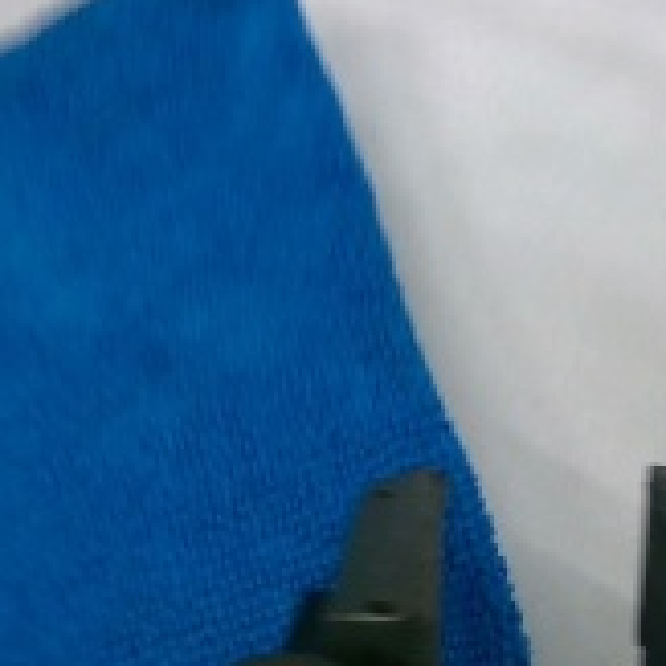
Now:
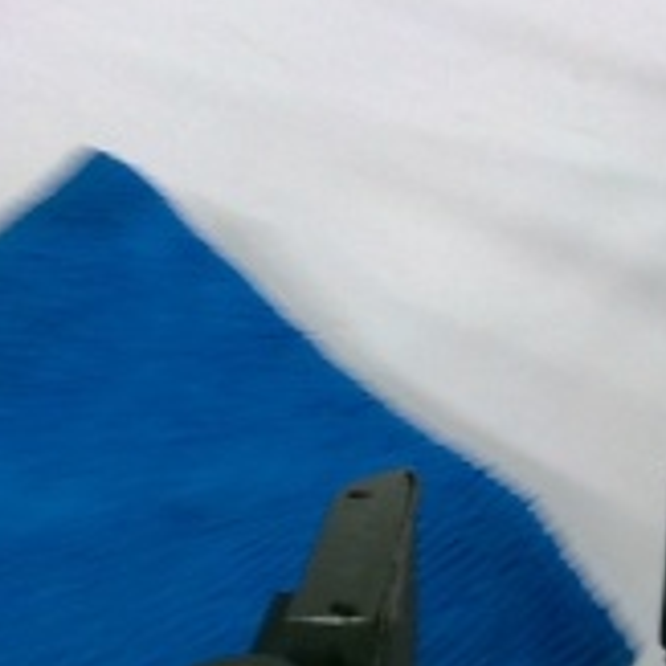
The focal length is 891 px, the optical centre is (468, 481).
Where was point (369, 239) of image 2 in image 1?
[411, 50]
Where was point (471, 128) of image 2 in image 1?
out of view
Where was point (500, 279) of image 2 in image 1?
[546, 89]
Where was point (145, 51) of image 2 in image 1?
out of view
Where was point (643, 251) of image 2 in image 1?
out of view
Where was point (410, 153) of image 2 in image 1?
out of view
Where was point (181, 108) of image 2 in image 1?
out of view
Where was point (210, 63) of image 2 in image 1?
out of view
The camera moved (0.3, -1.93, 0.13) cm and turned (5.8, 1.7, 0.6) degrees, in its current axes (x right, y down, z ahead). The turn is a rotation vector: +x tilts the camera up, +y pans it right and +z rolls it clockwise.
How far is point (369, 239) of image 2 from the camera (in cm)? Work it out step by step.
Match in image 1: (411, 50)
Lens distortion: small
With the camera's turn undone = (411, 50) rotated by (-5.8, -1.7, -0.6) degrees = (383, 156)
Disparity in y = 156 - 239 = -83 px
Pixels from centre = 156 - 481 = -325 px
Depth = (focal length * move down - pixels from centre * move ahead) / disparity = (891 * (-1.93) - (-325) * 0.13) / (-83) = (-1719.63 - (-42.25)) / (-83) = -1677.38 / (-83) = 20.2 cm
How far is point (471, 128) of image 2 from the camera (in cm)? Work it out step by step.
Match in image 1: out of view, so can't triangulate
Estimated depth ≈ 21.9 cm
